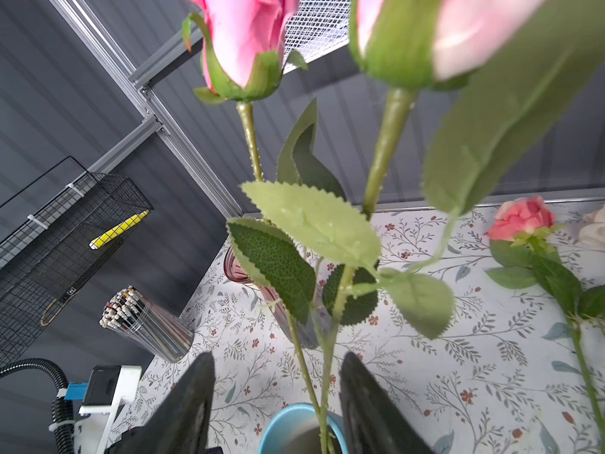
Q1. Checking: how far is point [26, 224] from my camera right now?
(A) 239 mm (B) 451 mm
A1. B

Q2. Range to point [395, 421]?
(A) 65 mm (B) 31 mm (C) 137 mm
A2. A

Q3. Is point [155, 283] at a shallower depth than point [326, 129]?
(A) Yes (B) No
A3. B

